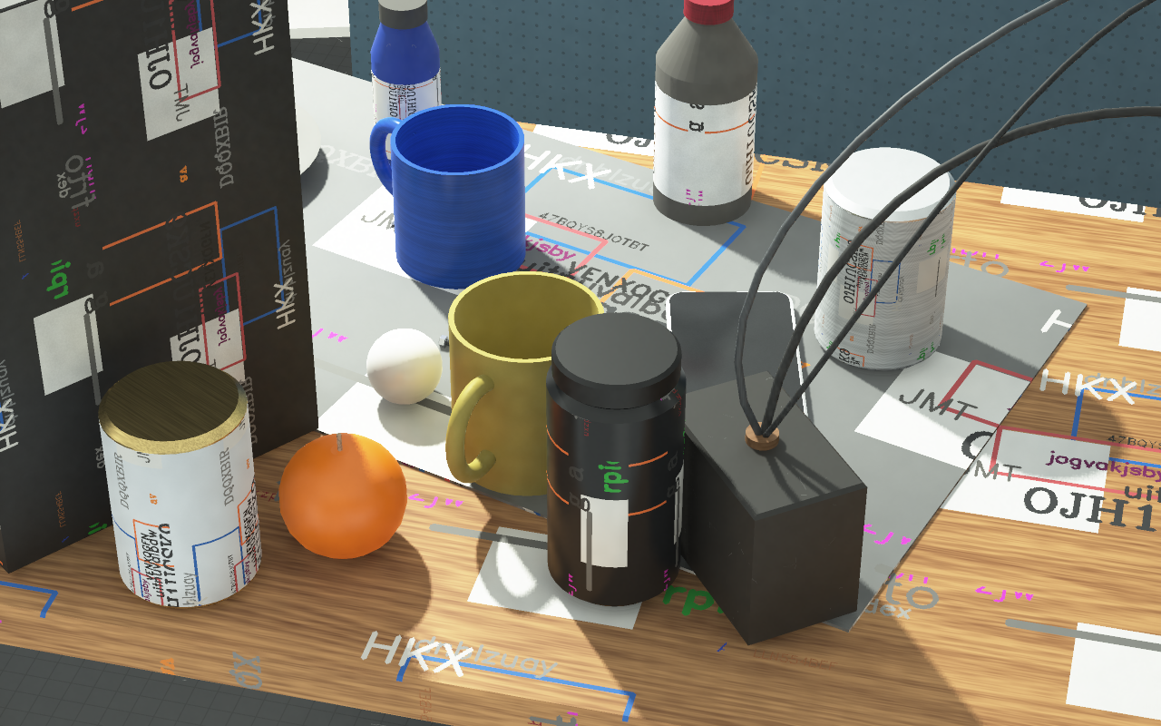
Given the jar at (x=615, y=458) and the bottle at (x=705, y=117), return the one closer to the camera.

The jar.

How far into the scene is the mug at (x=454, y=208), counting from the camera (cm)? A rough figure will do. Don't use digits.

One hundred fifty-four centimetres.

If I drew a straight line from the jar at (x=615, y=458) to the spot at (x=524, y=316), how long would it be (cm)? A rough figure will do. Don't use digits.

Nineteen centimetres.

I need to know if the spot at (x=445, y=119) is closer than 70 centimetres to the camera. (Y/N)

N.

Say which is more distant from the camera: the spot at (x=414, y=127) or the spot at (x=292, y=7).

The spot at (x=292, y=7).

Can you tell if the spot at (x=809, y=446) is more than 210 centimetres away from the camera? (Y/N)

N.

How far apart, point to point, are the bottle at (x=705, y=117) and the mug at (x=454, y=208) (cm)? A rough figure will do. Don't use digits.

Seventeen centimetres.

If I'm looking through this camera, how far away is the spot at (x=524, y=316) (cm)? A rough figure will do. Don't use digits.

One hundred forty-five centimetres.

